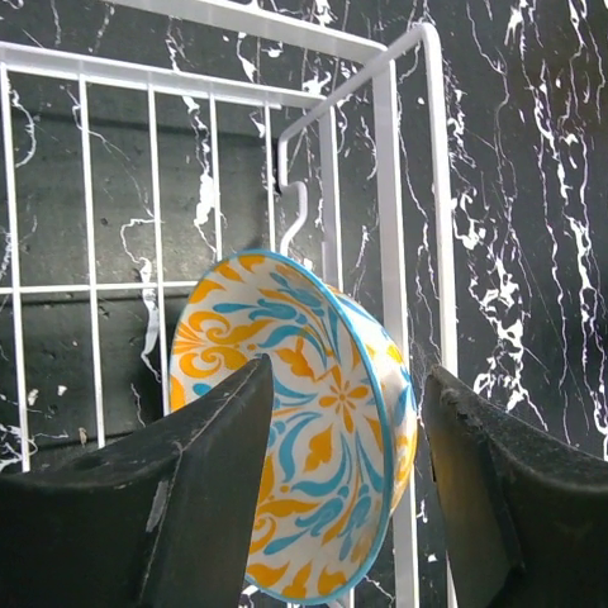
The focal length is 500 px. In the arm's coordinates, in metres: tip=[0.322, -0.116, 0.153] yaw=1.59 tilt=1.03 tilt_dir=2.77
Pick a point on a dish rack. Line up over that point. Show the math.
Dish rack: pixel (8, 57)
Spot straight below the gripper: (212, 351)
Gap right in the image: about -0.092 m
Gap up in the image: about 0.112 m
Image right, in the arm's axes = (cos(yaw), sin(yaw)) = (cos(1.59), sin(1.59)) = (-0.019, 1.000)
Image up, in the arm's axes = (-sin(yaw), cos(yaw)) = (-1.000, -0.019)
Move = gap right * image right + gap up * image up = -0.092 * (-0.019, 1.000) + 0.112 * (-1.000, -0.019) = (-0.110, -0.094) m
Target = tip + move = (0.322, -0.116) + (-0.110, -0.094) = (0.212, -0.210) m
Distance to move = sqrt((-0.110)^2 + (-0.094)^2) = 0.145 m
Lined up before moving (within 0.02 m)? 0.145 >= 0.02, so no
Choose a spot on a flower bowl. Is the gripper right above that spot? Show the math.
Flower bowl: pixel (342, 440)
Spot straight below the gripper: (212, 351)
Gap right in the image: about 0.024 m
Gap up in the image: about -0.031 m
Image right, in the arm's axes = (cos(yaw), sin(yaw)) = (cos(1.59), sin(1.59)) = (-0.019, 1.000)
Image up, in the arm's axes = (-sin(yaw), cos(yaw)) = (-1.000, -0.019)
Move = gap right * image right + gap up * image up = 0.024 * (-0.019, 1.000) + (-0.031) * (-1.000, -0.019) = (0.031, 0.025) m
Target = tip + move = (0.322, -0.116) + (0.031, 0.025) = (0.353, -0.091) m
Distance to move = sqrt(0.031^2 + 0.025^2) = 0.040 m
Lined up (within 0.02 m)? 0.040 >= 0.02, so no
